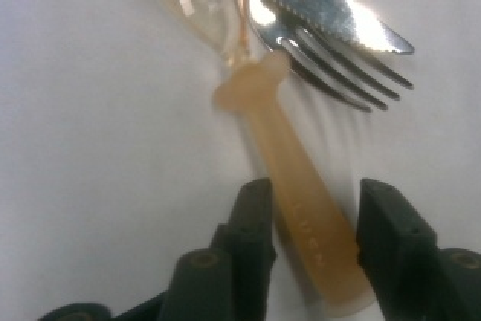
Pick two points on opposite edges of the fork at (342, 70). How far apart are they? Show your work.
Physical size ≈ 5.6 cm
Edge pixels: (252, 25), (398, 98)
Apparent size = √((398 − 252)² + (98 − 25)²) = 163 px
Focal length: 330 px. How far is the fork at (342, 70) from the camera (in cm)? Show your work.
Depth = focal length × physical size / apparent size = 330 × 5.6 / 163 = 11.3 cm
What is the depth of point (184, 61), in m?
0.11
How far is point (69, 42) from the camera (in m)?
0.10
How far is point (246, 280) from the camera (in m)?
0.07
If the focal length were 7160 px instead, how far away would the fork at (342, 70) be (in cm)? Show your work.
Depth = focal length × physical size / apparent size = 7160 × 5.6 / 163 = 246.0 cm
